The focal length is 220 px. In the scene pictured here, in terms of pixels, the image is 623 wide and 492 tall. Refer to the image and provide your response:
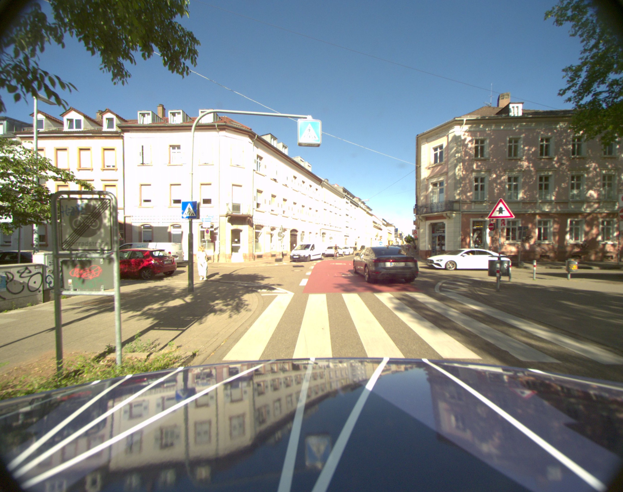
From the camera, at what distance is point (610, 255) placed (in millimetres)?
18191

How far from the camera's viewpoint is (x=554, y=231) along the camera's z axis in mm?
18481

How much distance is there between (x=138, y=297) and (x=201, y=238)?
14168 mm

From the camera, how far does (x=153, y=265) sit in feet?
34.3

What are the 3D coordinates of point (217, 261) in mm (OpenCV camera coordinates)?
(-8516, 1221, 19601)

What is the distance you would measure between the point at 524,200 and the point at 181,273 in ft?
88.3

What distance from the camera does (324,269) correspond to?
1531 centimetres

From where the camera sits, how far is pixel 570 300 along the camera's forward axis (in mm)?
6828

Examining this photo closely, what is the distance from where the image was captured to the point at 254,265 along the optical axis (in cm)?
1871

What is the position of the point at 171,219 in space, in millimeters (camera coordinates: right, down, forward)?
(-12687, -2595, 19698)

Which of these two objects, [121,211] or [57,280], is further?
[121,211]

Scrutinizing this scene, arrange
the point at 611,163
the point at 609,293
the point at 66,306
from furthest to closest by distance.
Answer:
the point at 611,163
the point at 609,293
the point at 66,306

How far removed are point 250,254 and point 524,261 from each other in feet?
78.6

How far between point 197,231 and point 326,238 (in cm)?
2350

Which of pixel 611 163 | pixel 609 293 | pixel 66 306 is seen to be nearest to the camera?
pixel 66 306

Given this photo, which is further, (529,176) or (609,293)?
(529,176)

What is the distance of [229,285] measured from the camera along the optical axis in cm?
950

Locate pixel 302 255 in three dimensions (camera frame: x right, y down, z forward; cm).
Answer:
(-95, 66, 2008)

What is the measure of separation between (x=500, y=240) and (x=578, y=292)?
12.5m

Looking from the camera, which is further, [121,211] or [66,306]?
[121,211]

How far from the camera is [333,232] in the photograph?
41.4 meters

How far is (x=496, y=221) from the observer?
791 cm

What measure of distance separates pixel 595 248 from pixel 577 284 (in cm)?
1448
